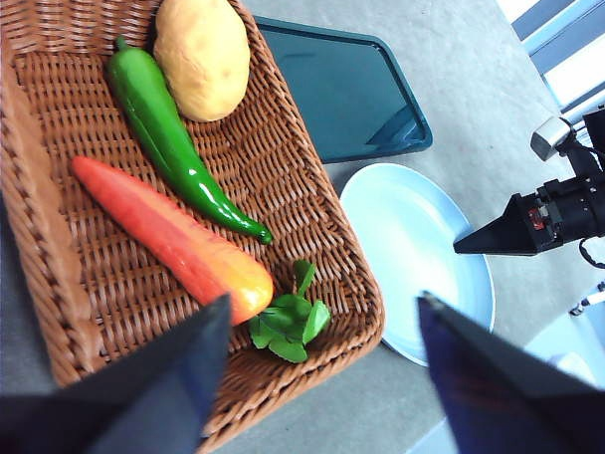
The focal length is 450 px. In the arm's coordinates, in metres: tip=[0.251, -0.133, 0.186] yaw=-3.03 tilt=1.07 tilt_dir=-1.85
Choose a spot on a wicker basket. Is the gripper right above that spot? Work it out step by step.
Wicker basket: at (104, 297)
Going straight down, the gripper lands at: (152, 408)
Error right in the image ≈ -0.039 m
Error up in the image ≈ 0.054 m
Image right, in the arm's axes = (cos(yaw), sin(yaw)) = (cos(-3.03), sin(-3.03)) = (-0.994, -0.111)
Image up, in the arm's axes = (-sin(yaw), cos(yaw)) = (0.111, -0.994)
Move = error right × image right + error up × image up = -0.039 × (-0.994, -0.111) + 0.054 × (0.111, -0.994) = (0.045, -0.049) m
Target = tip + move = (0.251, -0.133) + (0.045, -0.049) = (0.296, -0.182) m
Length of the move = √(0.045² + (-0.049)²) = 0.067 m
Lined up (within 0.02 m)? 0.067 ≥ 0.02, so no
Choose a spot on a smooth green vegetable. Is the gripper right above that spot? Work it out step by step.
Smooth green vegetable: at (135, 78)
Going straight down, the gripper lands at: (152, 408)
Error right in the image ≈ -0.062 m
Error up in the image ≈ 0.186 m
Image right, in the arm's axes = (cos(yaw), sin(yaw)) = (cos(-3.03), sin(-3.03)) = (-0.994, -0.111)
Image up, in the arm's axes = (-sin(yaw), cos(yaw)) = (0.111, -0.994)
Move = error right × image right + error up × image up = -0.062 × (-0.994, -0.111) + 0.186 × (0.111, -0.994) = (0.082, -0.178) m
Target = tip + move = (0.251, -0.133) + (0.082, -0.178) = (0.333, -0.311) m
Length of the move = √(0.082² + (-0.178)²) = 0.196 m
Lined up (within 0.02 m)? 0.196 ≥ 0.02, so no
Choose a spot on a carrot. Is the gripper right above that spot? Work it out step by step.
Carrot: at (211, 267)
Going straight down, the gripper lands at: (152, 408)
Error right in the image ≈ 0.007 m
Error up in the image ≈ 0.071 m
Image right, in the arm's axes = (cos(yaw), sin(yaw)) = (cos(-3.03), sin(-3.03)) = (-0.994, -0.111)
Image up, in the arm's axes = (-sin(yaw), cos(yaw)) = (0.111, -0.994)
Move = error right × image right + error up × image up = 0.007 × (-0.994, -0.111) + 0.071 × (0.111, -0.994) = (0.001, -0.071) m
Target = tip + move = (0.251, -0.133) + (0.001, -0.071) = (0.252, -0.204) m
Length of the move = √(0.001² + (-0.071)²) = 0.071 m
Lined up (within 0.02 m)? 0.071 ≥ 0.02, so no
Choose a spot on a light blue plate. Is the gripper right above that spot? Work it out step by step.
Light blue plate: at (408, 224)
Going straight down, the gripper lands at: (152, 408)
Error right in the image ≈ 0.219 m
Error up in the image ≈ 0.199 m
Image right, in the arm's axes = (cos(yaw), sin(yaw)) = (cos(-3.03), sin(-3.03)) = (-0.994, -0.111)
Image up, in the arm's axes = (-sin(yaw), cos(yaw)) = (0.111, -0.994)
Move = error right × image right + error up × image up = 0.219 × (-0.994, -0.111) + 0.199 × (0.111, -0.994) = (-0.196, -0.222) m
Target = tip + move = (0.251, -0.133) + (-0.196, -0.222) = (0.055, -0.355) m
Length of the move = √((-0.196)² + (-0.222)²) = 0.296 m
Lined up (within 0.02 m)? 0.296 ≥ 0.02, so no
